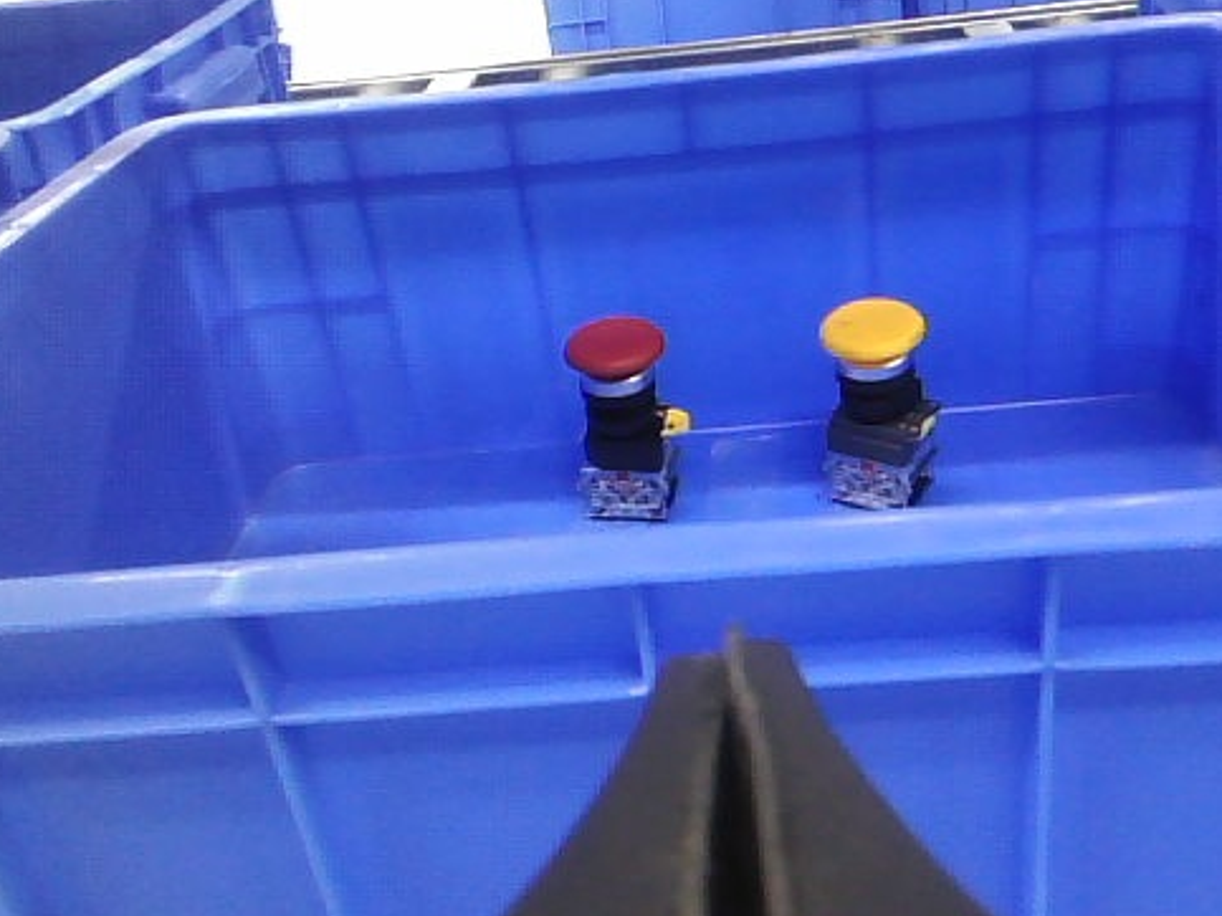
Q: Need depth of the red button at (x=613, y=347) from the camera.
A: Around 47 cm
Q: Looking at the picture, what's the actual width of the yellow button at (x=876, y=330)?
A: Around 4 cm
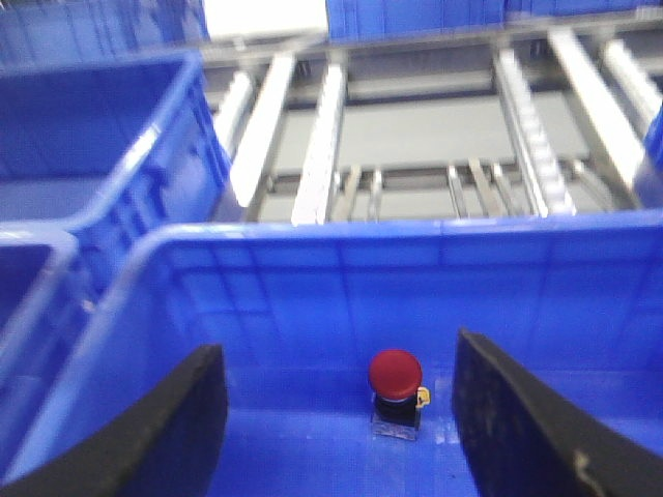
Q: Need depth of the red button from the camera.
A: Around 36 cm
